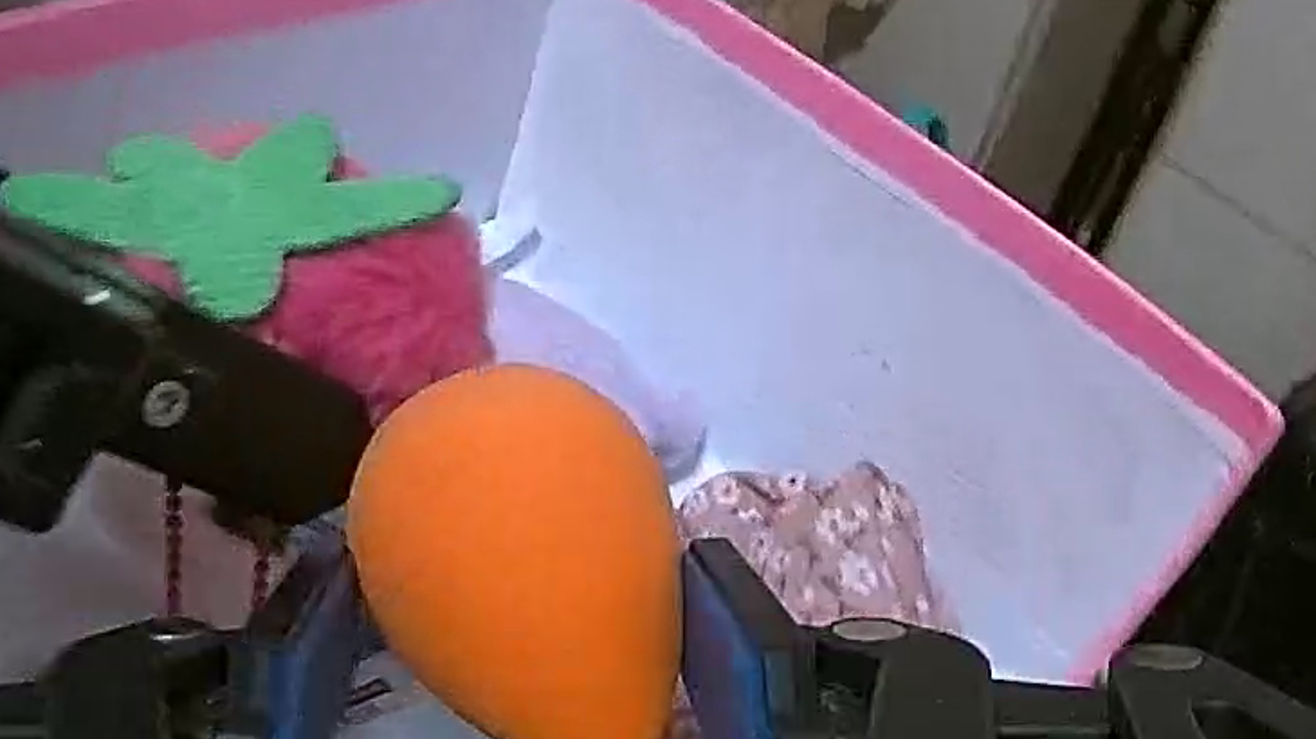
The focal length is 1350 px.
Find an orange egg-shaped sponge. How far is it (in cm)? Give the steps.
Position in the image: (512, 534)
Edges: (357, 574), (676, 574)
Size in the image = 676 - 357 = 319 px
Actual size ~ 3.3 cm
Distance = focal length * actual size / size in the image = 1350 * 3.3 / 319 = 14.0 cm
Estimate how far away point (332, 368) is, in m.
0.159
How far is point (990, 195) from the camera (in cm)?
25.8
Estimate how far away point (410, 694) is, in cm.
24.8
